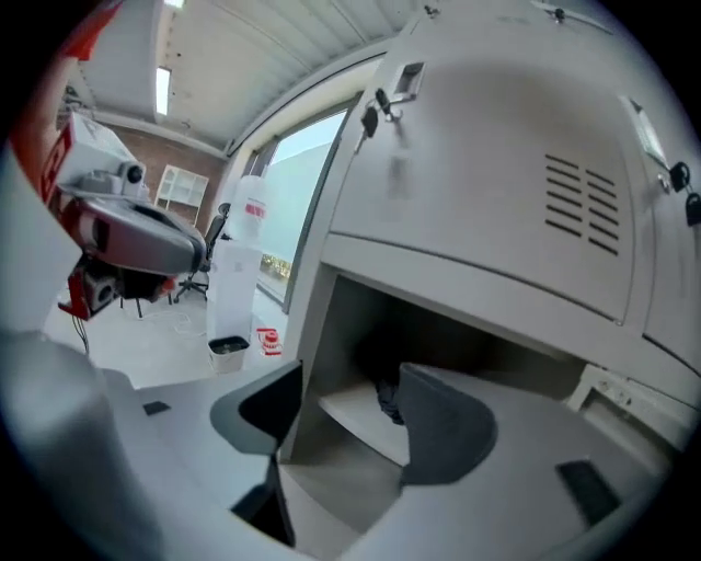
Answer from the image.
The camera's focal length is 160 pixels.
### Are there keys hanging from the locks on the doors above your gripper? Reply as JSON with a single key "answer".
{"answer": "yes"}

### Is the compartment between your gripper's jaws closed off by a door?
No, it's open.

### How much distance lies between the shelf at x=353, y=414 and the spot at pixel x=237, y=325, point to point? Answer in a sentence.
The distance of the shelf at x=353, y=414 from the spot at pixel x=237, y=325 is about 1224 millimetres.

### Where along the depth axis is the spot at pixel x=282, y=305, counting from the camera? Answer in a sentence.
The distance between the lens and the spot at pixel x=282, y=305 is 1442 millimetres.

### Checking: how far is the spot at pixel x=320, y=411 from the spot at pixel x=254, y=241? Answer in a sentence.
The spot at pixel x=320, y=411 and the spot at pixel x=254, y=241 sit about 1163 millimetres from each other.

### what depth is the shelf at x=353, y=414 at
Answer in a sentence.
Looking through the camera, the shelf at x=353, y=414 is about 213 millimetres away.

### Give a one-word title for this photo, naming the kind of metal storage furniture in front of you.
Lockers

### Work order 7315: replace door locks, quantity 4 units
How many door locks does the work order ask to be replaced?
4 units

